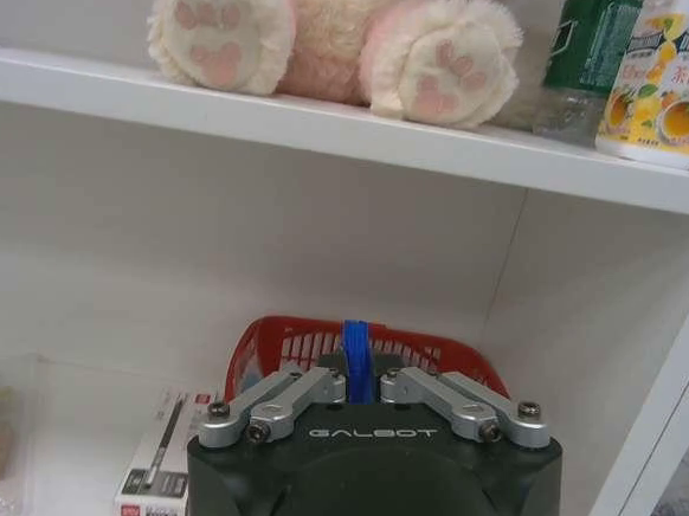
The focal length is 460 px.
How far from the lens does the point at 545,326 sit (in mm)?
387

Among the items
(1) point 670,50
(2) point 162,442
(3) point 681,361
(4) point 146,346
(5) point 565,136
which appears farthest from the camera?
(4) point 146,346

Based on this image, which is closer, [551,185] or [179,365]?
[551,185]

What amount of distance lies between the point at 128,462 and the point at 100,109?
351 mm

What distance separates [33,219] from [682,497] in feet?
2.386

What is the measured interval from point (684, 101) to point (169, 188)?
1.359 feet

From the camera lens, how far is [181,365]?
1.754 ft

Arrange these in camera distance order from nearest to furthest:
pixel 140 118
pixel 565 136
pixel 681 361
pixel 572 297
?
pixel 140 118
pixel 681 361
pixel 565 136
pixel 572 297

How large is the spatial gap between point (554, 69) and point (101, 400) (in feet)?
1.707

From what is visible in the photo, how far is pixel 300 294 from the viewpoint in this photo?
0.503 m

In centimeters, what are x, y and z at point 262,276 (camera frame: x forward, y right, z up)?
(49.6, -8.8, -2.0)

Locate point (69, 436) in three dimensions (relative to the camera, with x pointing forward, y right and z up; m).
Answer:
(0.440, -0.266, -0.173)

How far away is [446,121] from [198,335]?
39.1 centimetres

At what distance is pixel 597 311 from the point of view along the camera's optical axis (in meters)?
0.320

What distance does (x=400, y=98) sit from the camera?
23.0cm

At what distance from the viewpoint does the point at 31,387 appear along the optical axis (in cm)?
48.2

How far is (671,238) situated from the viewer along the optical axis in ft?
0.861

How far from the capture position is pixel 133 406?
49.1 cm

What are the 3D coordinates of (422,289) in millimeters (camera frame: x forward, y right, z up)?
(502, 83, -34)

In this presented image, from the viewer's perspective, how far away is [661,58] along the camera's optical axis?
23.1 cm

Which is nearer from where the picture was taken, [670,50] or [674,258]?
[670,50]

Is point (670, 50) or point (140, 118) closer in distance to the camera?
point (140, 118)

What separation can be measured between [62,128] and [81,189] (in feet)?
0.200
